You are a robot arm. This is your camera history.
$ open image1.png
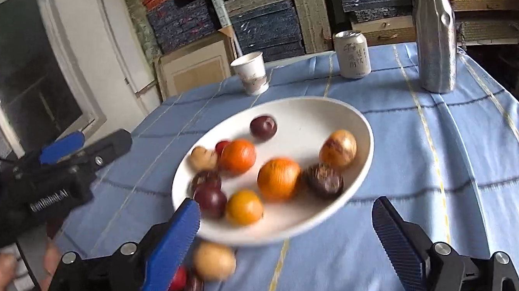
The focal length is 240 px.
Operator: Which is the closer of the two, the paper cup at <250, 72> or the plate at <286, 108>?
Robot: plate
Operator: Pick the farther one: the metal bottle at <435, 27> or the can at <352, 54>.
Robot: can
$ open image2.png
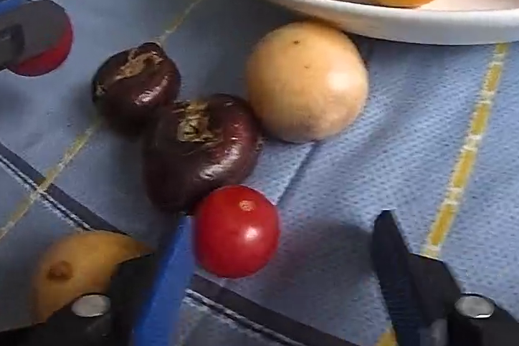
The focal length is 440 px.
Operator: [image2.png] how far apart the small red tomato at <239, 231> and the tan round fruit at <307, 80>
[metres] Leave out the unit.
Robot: 0.051
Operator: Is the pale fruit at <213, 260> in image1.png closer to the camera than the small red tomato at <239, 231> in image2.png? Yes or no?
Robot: no
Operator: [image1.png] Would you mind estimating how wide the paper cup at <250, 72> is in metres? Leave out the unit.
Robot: 0.063
